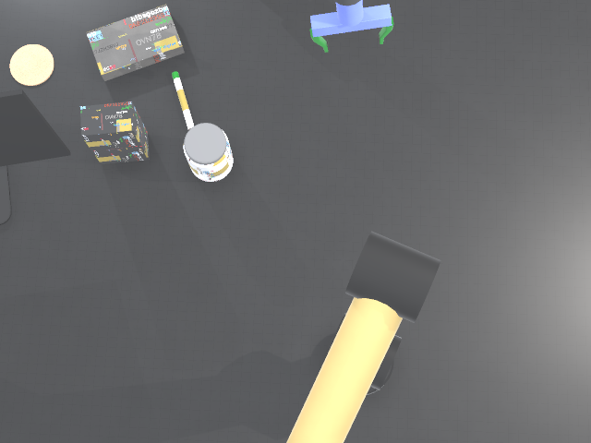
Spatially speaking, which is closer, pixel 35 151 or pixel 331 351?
pixel 331 351

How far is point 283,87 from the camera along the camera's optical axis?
204.6 cm

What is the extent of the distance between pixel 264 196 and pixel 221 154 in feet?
0.49

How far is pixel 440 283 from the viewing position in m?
1.94

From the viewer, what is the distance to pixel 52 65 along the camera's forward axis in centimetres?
206.4

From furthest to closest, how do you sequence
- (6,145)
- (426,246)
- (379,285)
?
(426,246), (6,145), (379,285)

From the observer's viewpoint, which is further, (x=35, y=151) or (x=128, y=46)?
(x=128, y=46)

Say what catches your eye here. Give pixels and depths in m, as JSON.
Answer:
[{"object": "box", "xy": [135, 42], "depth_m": 2.037}, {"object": "coaster", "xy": [31, 65], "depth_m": 2.065}]

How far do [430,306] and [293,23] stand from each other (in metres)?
0.65

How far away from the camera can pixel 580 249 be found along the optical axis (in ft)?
6.41

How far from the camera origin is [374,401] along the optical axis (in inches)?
74.49

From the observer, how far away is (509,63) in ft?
6.72

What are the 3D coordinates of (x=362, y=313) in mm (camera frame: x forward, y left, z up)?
(1429, -95, -130)

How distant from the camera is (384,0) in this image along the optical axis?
2087 millimetres

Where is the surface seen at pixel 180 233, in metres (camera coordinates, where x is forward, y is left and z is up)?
(1.978, 0.225, -0.023)

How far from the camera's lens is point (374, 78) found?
2.05m

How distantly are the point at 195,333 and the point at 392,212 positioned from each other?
45.0 centimetres

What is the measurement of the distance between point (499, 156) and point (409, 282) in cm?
68.7
